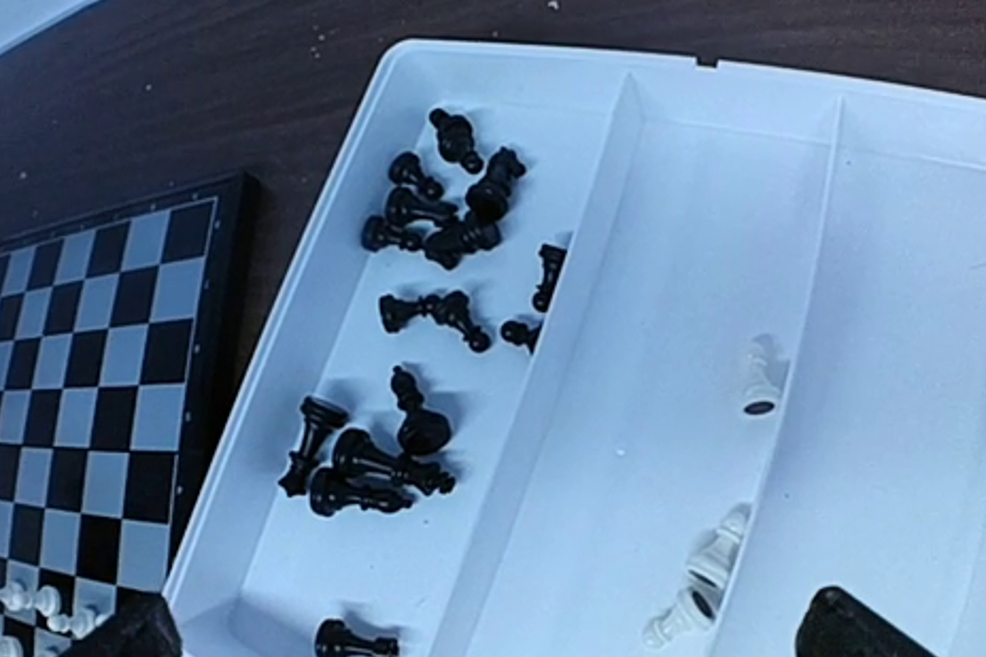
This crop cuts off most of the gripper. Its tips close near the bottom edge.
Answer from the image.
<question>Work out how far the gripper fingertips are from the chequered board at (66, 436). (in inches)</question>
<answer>~12.5 inches</answer>
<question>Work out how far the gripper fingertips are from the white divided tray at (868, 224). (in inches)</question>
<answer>~8.3 inches</answer>
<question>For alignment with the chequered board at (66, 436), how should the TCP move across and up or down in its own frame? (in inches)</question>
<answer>left by 8.5 inches, then down by 4.9 inches</answer>
